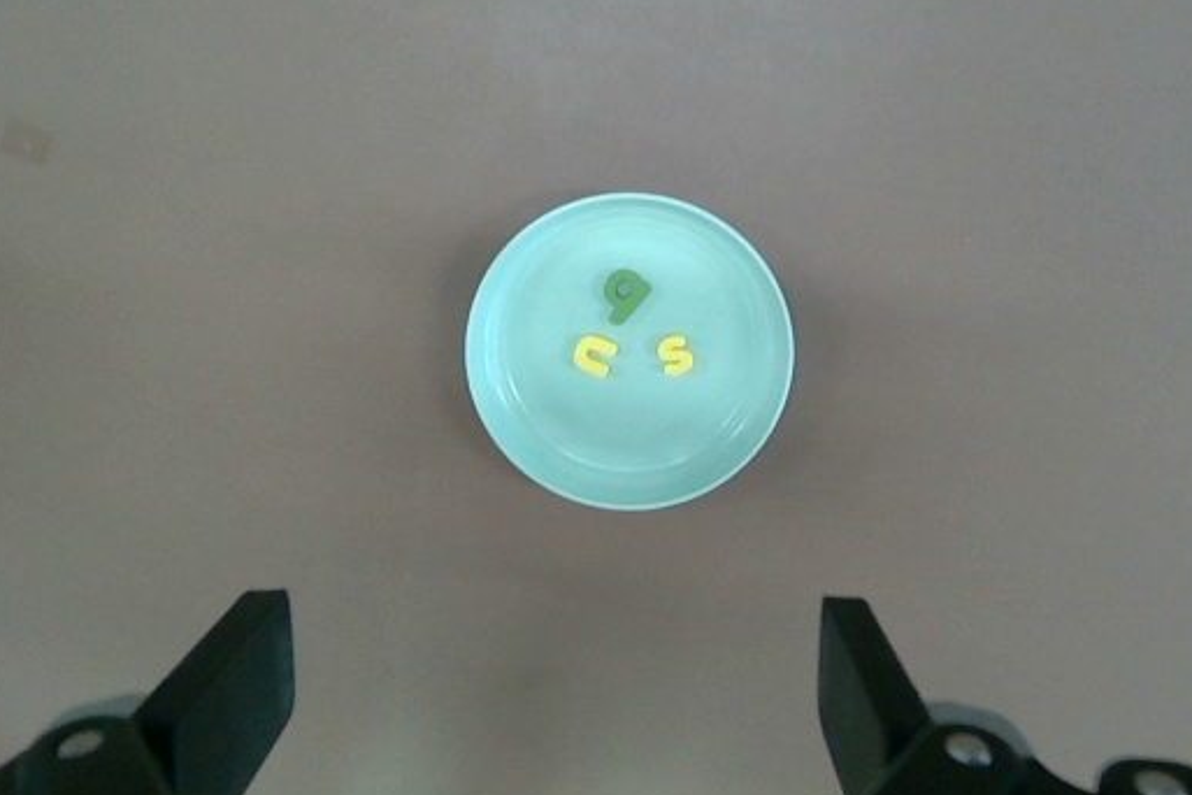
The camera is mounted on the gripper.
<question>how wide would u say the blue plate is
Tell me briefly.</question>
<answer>My estimate is 199 mm.</answer>
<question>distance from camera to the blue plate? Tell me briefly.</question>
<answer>I'd say 565 mm.</answer>
